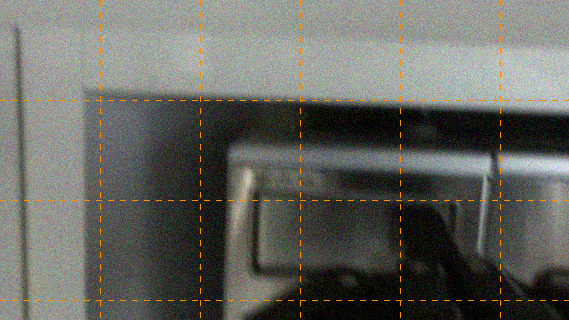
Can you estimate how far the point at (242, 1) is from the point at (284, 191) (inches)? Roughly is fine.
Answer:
About 15 inches.
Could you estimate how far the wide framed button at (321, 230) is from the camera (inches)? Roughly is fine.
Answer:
About 6 inches.
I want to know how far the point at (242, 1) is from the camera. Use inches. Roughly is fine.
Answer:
About 20 inches.
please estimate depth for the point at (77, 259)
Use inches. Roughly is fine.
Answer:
About 6 inches.
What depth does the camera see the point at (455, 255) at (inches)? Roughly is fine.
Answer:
About 5 inches.
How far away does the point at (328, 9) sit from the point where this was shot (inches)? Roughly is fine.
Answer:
About 20 inches.
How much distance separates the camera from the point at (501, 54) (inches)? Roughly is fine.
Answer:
About 6 inches.
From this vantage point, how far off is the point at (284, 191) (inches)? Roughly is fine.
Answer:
About 6 inches.
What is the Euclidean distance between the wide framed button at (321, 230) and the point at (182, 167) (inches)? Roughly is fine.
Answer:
About 4 inches.
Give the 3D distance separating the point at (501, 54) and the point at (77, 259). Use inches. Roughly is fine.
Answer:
About 6 inches.
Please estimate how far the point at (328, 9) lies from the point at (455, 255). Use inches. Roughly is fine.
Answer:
About 16 inches.
